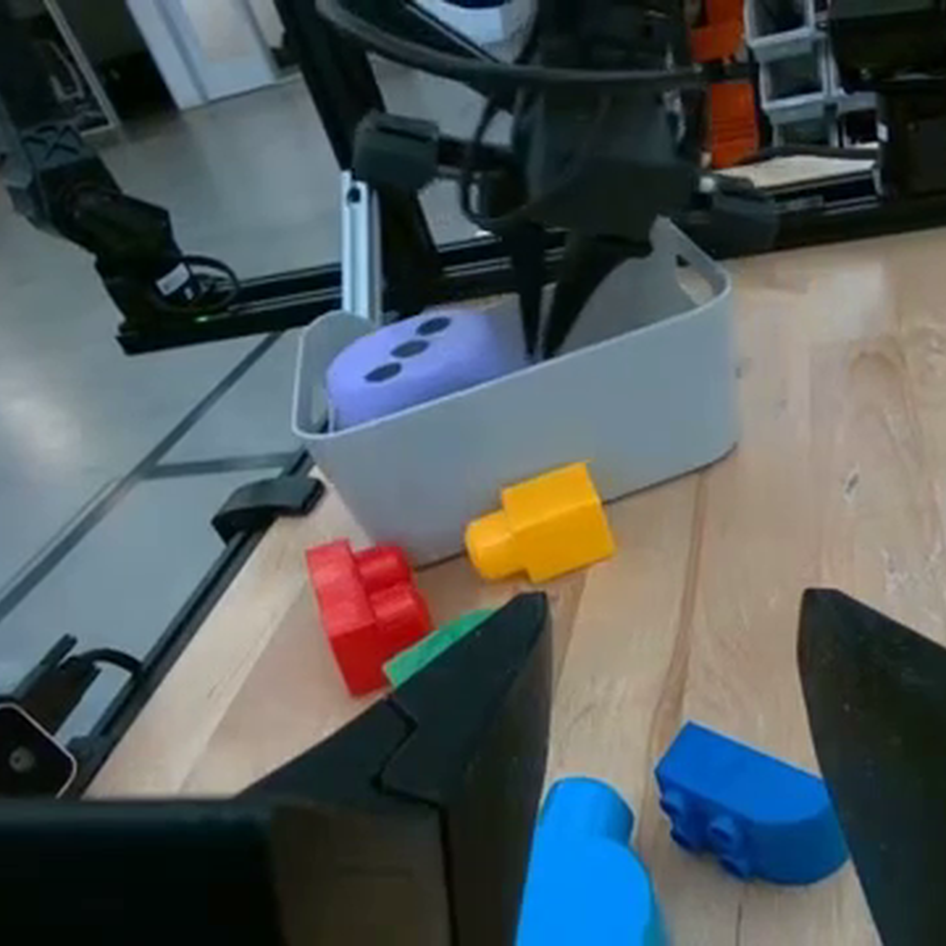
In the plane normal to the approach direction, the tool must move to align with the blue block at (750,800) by 3.1 cm right and 10.1 cm down.
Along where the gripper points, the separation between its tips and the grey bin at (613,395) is 24.2 cm.
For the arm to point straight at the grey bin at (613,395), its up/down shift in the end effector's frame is 3.6 cm down.
